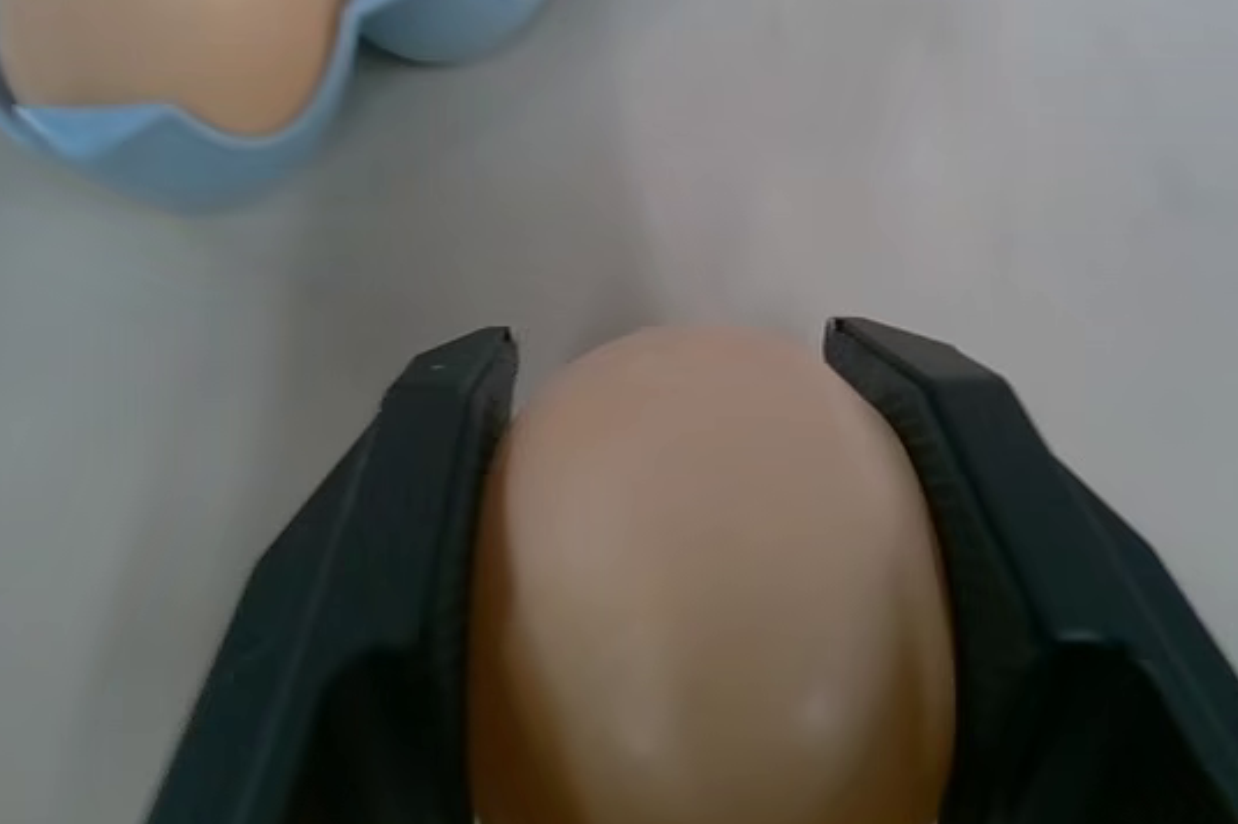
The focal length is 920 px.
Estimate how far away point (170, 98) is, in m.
0.108
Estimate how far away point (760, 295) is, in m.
0.129
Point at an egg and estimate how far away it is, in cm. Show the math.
Position in the image: (699, 591)
Edges: (480, 585), (942, 585)
Span in the image = 942 - 480 = 462 px
Physical span ≈ 3.3 cm
Depth = focal length · physical span / span in the image = 920 · 3.3 / 462 = 6.6 cm
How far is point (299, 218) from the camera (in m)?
0.133
